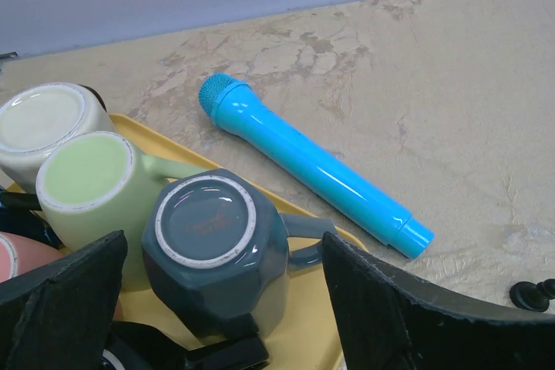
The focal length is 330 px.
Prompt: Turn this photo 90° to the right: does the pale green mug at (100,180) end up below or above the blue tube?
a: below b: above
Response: b: above

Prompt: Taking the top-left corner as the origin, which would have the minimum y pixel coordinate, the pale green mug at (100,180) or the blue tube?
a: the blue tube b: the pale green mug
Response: a: the blue tube

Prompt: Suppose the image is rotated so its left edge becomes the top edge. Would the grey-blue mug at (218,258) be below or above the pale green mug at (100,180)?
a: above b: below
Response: b: below

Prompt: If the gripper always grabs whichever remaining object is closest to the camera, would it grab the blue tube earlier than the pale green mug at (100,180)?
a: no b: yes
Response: a: no

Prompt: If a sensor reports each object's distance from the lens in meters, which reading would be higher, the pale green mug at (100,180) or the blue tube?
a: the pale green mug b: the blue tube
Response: b: the blue tube

